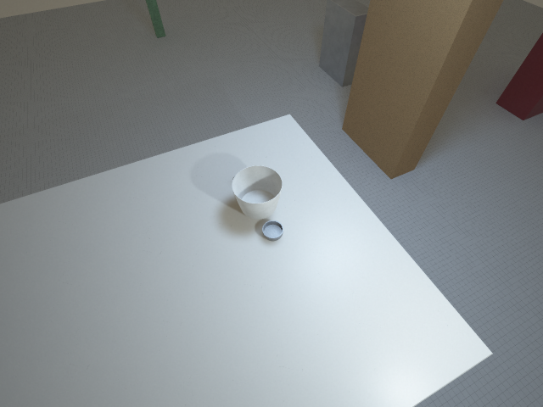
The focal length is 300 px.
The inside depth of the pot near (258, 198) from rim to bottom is 9.8 cm.
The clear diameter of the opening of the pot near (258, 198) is 14.8 cm.
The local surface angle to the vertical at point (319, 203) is 90 deg.
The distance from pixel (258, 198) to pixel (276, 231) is 13.9 cm.
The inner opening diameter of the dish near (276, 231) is 5.7 cm.
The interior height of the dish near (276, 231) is 1.6 cm.
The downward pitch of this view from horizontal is 53 deg.
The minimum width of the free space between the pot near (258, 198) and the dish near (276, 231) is 2.3 cm.
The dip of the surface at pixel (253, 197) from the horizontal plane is 0 deg.
